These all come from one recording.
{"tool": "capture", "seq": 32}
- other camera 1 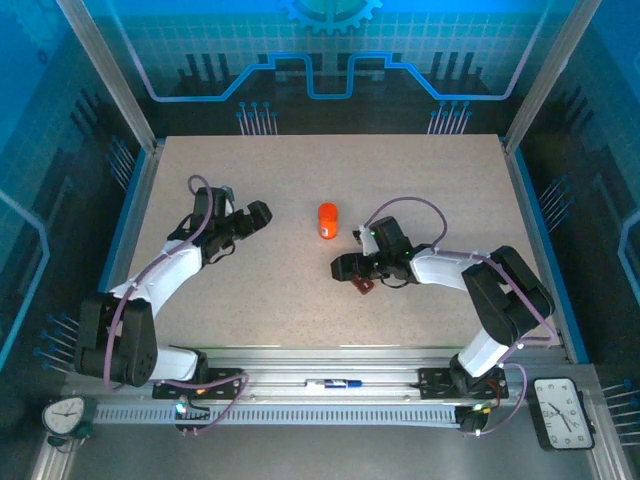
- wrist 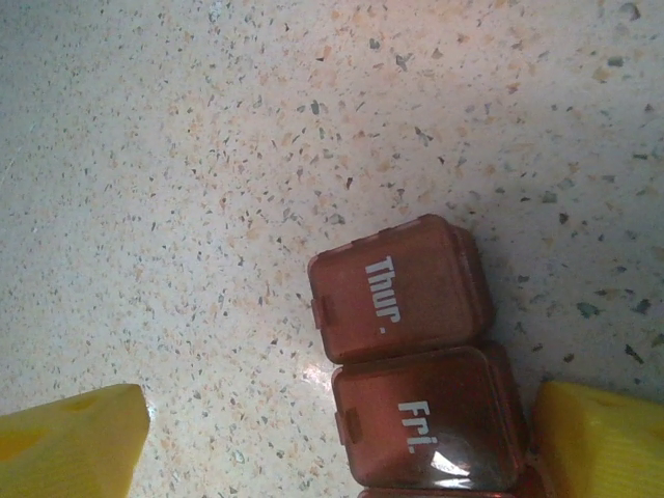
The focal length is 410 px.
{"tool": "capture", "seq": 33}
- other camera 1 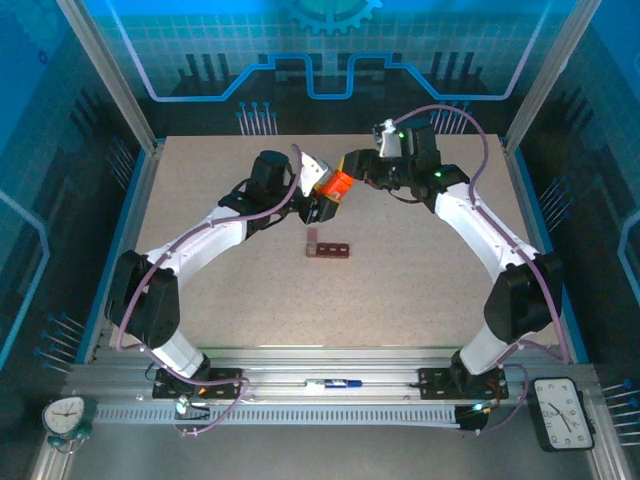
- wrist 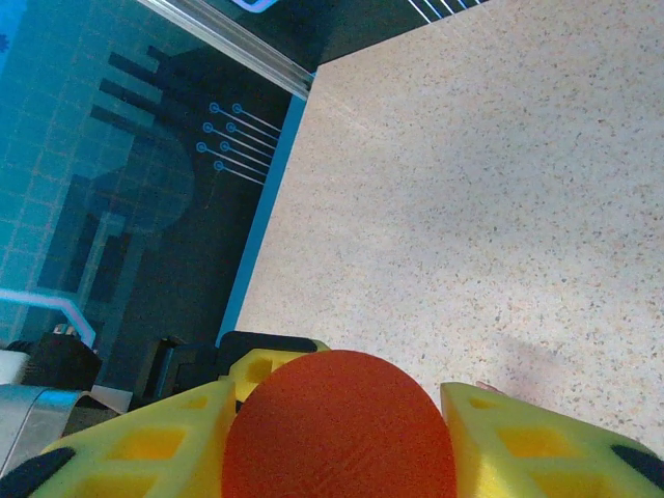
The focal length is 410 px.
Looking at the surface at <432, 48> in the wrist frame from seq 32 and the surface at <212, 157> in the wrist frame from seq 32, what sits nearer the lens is the surface at <432, 48> in the wrist frame from seq 32.
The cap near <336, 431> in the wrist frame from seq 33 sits 8.2 cm from the camera.
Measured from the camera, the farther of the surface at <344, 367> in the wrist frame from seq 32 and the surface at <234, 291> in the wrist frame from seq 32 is the surface at <234, 291> in the wrist frame from seq 32.
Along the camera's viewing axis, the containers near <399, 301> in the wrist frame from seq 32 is 9.2 cm out.
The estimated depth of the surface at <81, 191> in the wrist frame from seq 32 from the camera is 22.3 cm.
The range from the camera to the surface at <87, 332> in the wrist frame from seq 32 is 21.4 cm.
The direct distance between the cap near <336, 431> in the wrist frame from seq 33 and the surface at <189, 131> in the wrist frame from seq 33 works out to 70.4 cm.
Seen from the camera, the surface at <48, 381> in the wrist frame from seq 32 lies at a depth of 23.7 cm.
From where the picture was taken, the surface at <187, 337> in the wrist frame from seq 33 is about 73.9 cm away.
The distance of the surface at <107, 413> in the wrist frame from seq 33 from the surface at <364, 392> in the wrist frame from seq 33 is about 7.7 cm.
